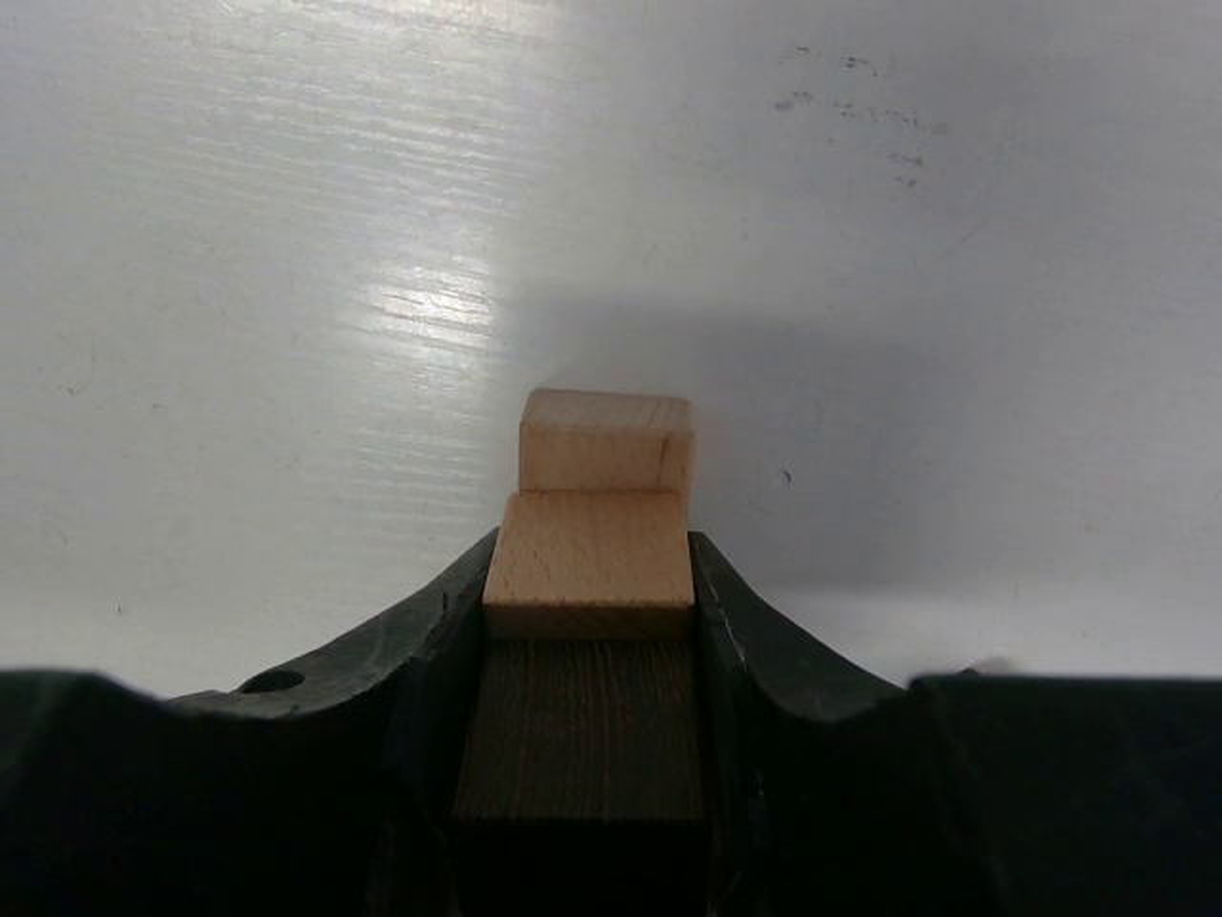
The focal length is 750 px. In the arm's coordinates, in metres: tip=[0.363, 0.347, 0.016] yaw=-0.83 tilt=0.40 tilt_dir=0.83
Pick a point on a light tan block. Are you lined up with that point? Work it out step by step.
Light tan block: pixel (592, 564)
Spot straight below the gripper: (599, 547)
Error right in the picture: about 0.001 m
Error up in the picture: about 0.016 m (measured in the arm's xy plane; from this camera angle, the point appears below the landing spot)
Picture right, in the arm's axes = (cos(yaw), sin(yaw)) = (cos(-0.83), sin(-0.83)) = (0.675, -0.738)
Picture up, in the arm's axes = (-sin(yaw), cos(yaw)) = (0.738, 0.675)
Move = error right * picture right + error up * picture up = 0.001 * (0.675, -0.738) + 0.016 * (0.738, 0.675) = (0.012, 0.010) m
Target = tip + move = (0.363, 0.347) + (0.012, 0.010) = (0.375, 0.357) m
Distance to move = sqrt(0.012^2 + 0.010^2) = 0.016 m
Lined up (within 0.02 m)? 0.016 < 0.02, so yes
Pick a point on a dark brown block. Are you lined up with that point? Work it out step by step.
Dark brown block: pixel (583, 734)
Spot straight below the gripper: (599, 547)
Error right in the picture: about 0.002 m
Error up in the picture: about 0.010 m (measured in the arm's xy plane; from this camera angle, the point appears below the landing spot)
Picture right, in the arm's axes = (cos(yaw), sin(yaw)) = (cos(-0.83), sin(-0.83)) = (0.675, -0.738)
Picture up, in the arm's axes = (-sin(yaw), cos(yaw)) = (0.738, 0.675)
Move = error right * picture right + error up * picture up = 0.002 * (0.675, -0.738) + 0.010 * (0.738, 0.675) = (0.009, 0.005) m
Target = tip + move = (0.363, 0.347) + (0.009, 0.005) = (0.372, 0.352) m
Distance to move = sqrt(0.009^2 + 0.005^2) = 0.010 m
Lined up (within 0.02 m)? 0.010 < 0.02, so yes
